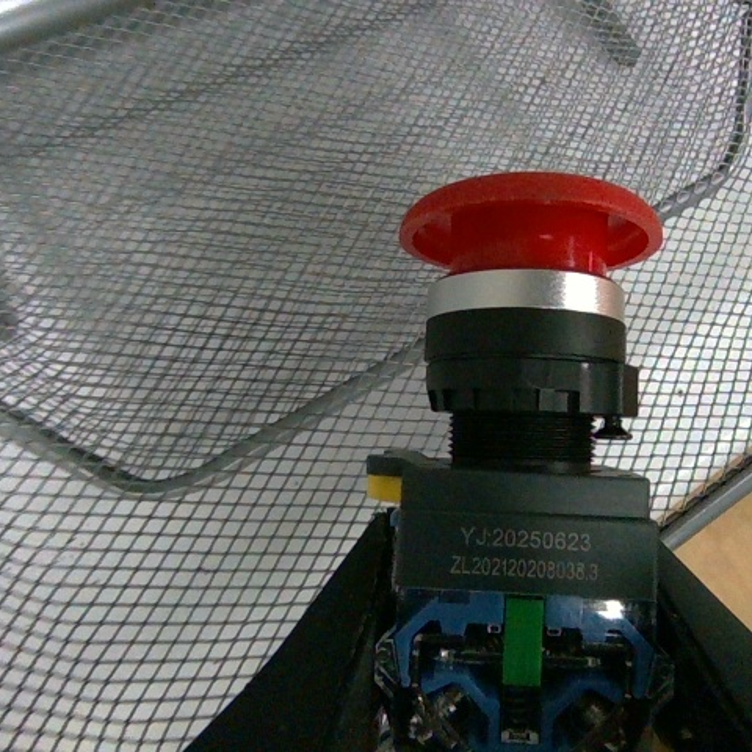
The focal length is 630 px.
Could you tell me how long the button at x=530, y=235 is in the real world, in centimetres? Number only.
3.3
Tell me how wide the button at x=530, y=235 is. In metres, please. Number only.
0.012
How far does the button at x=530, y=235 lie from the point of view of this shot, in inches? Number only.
3.1
